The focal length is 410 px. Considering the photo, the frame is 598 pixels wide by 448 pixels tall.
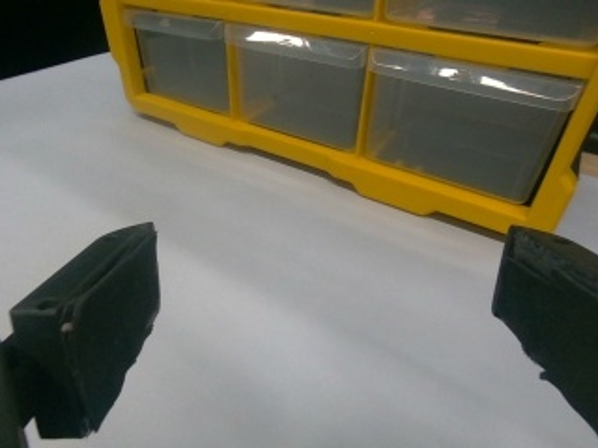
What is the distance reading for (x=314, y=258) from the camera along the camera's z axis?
25.7 centimetres

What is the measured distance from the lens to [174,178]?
1.074 feet

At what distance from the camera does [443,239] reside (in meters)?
0.276

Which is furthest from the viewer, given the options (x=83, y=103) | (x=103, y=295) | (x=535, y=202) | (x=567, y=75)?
(x=83, y=103)

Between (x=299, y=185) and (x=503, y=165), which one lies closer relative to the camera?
(x=503, y=165)

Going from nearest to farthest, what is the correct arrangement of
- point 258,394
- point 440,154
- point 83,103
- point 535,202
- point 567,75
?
point 258,394 → point 567,75 → point 535,202 → point 440,154 → point 83,103

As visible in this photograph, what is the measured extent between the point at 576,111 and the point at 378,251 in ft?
0.434

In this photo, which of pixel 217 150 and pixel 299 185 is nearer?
pixel 299 185

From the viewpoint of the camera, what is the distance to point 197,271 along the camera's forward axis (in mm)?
244

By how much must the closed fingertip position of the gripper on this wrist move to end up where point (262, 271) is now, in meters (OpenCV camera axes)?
(-0.027, 0.023, 0.134)

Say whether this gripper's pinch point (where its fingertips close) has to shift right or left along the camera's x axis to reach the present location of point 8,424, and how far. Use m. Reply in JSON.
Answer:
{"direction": "left", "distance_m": 0.040}

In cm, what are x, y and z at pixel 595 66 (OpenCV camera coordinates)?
(14.9, -7.9, 20.8)

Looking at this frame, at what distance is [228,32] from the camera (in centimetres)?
30.8

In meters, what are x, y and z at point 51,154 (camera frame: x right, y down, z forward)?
(-0.222, -0.063, 0.355)

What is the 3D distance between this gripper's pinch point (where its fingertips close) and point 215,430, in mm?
107

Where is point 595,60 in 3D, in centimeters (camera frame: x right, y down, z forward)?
(14.8, -8.2, 20.7)

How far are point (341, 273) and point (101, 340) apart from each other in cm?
18.8

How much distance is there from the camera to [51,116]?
41.8 centimetres

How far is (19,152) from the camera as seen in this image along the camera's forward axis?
0.355 meters

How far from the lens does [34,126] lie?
40.0 cm

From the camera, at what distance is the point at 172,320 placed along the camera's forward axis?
0.214 metres

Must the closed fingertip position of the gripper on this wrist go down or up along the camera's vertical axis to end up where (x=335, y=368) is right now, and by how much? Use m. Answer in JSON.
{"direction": "down", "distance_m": 0.063}

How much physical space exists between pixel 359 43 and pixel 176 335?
0.688 ft

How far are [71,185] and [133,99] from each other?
0.423 ft

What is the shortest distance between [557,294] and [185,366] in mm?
165
